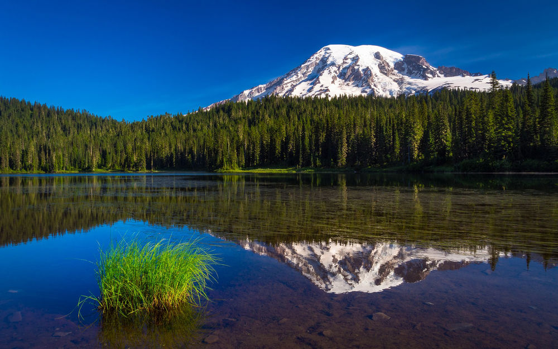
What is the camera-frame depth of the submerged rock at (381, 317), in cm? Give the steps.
Edge pixels: (371, 317), (390, 317)
Actual size across the line of sight ≈ 39.6 cm
Size in the image = 390 − 371 = 19 px
Focal length ≈ 320 px
Depth = focal length × actual size / size in the image = 320 × 39.6 / 19 = 666.9 cm
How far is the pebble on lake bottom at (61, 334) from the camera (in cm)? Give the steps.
Edge pixels: (53, 333), (71, 333)
Actual size across the line of sight ≈ 33.6 cm
Size in the image = 71 − 53 = 18 px
Depth = focal length × actual size / size in the image = 320 × 33.6 / 18 = 597.3 cm
